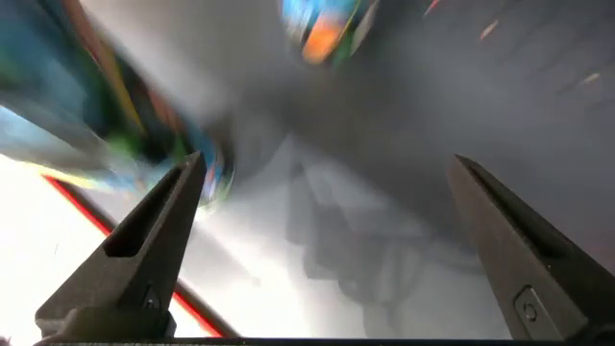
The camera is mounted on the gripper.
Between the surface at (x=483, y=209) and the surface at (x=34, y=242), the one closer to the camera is the surface at (x=483, y=209).
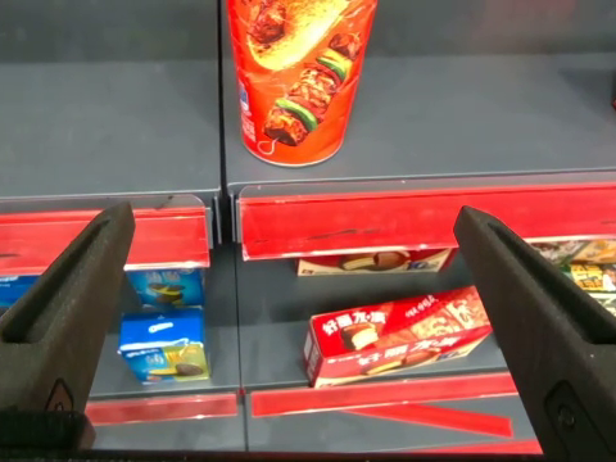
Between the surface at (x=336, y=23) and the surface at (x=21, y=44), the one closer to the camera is the surface at (x=336, y=23).
